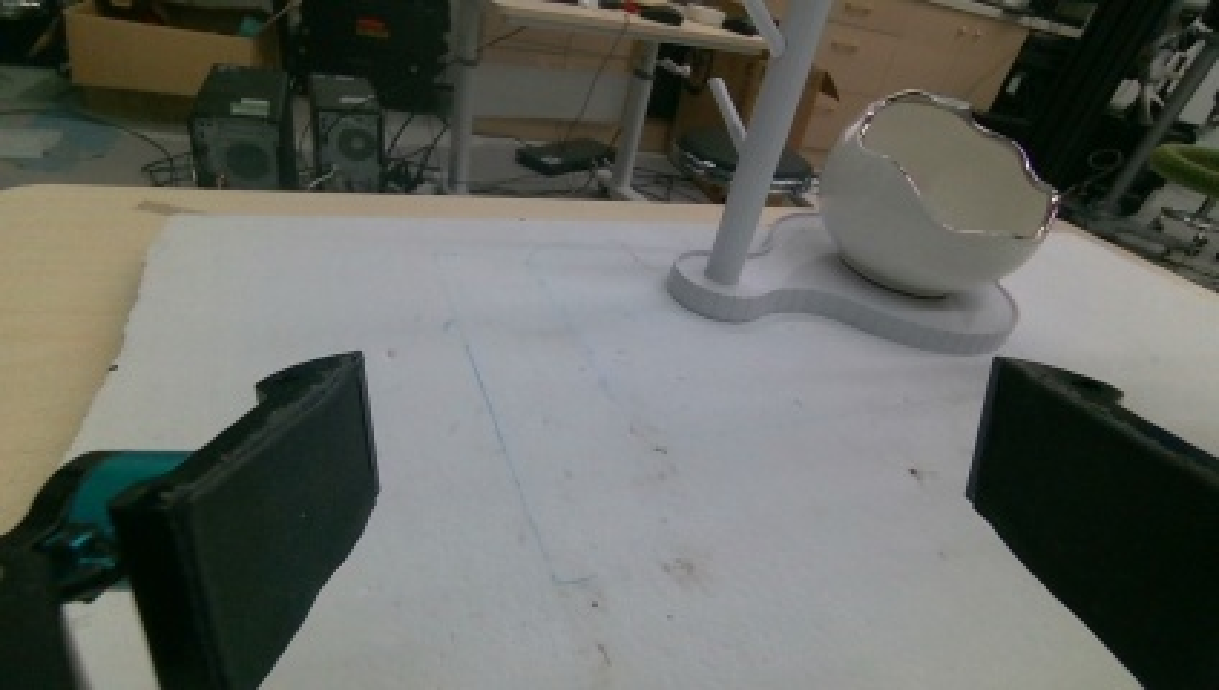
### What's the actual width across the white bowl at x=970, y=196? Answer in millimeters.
Approximately 124 millimeters

